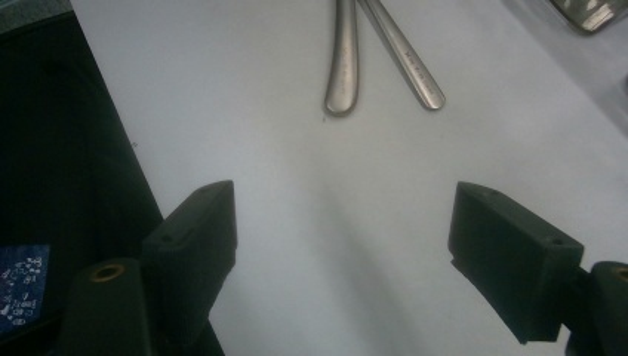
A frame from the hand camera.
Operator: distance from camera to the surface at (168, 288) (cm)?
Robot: 6.5 cm
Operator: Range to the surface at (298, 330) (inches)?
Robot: 6.2 in
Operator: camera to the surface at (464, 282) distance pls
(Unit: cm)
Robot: 16.1 cm
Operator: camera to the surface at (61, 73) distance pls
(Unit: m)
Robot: 0.243 m
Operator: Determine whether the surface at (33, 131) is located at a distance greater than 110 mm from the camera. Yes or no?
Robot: Yes
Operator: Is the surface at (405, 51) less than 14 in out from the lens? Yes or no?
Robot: Yes
